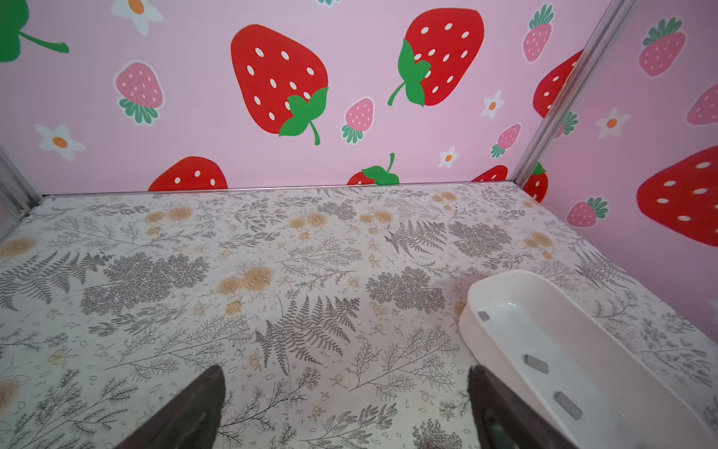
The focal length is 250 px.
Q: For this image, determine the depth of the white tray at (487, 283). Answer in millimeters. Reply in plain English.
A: From the lens, the white tray at (487, 283) is about 368 millimeters away.
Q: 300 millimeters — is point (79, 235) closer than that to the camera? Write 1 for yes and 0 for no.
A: 0
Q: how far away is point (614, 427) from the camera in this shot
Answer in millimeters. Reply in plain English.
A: In camera coordinates, point (614, 427) has a depth of 306 millimeters.
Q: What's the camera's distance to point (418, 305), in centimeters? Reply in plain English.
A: Relative to the camera, point (418, 305) sits at a depth of 40.2 centimeters.
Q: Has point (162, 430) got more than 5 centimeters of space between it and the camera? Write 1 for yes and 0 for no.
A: 1
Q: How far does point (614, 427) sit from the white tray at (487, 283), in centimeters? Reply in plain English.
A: The actual distance between the white tray at (487, 283) and point (614, 427) is close to 20.6 centimeters.
